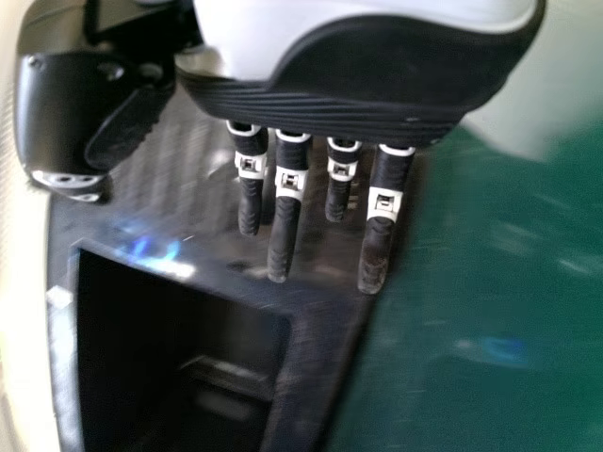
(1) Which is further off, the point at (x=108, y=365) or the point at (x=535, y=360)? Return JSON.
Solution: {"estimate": "point at (x=108, y=365)"}
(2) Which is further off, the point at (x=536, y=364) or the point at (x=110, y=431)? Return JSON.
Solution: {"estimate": "point at (x=110, y=431)"}
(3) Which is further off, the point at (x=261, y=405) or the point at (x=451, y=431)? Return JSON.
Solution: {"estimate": "point at (x=261, y=405)"}
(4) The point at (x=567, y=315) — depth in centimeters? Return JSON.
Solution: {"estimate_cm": 22.9}
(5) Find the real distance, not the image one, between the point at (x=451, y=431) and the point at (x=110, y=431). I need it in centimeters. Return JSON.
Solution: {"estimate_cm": 36.5}
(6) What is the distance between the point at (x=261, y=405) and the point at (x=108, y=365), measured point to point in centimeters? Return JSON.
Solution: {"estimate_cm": 26.6}
